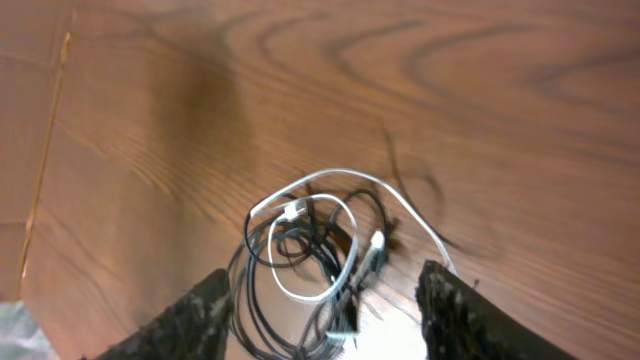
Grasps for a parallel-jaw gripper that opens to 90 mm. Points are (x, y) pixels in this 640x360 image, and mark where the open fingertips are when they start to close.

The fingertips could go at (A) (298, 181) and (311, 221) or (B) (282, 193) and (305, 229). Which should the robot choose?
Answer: B

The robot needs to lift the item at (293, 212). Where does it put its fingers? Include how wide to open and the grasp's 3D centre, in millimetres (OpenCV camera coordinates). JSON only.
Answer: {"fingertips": [[281, 207], [300, 224]], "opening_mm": 33, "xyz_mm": [-30, 42, 374]}

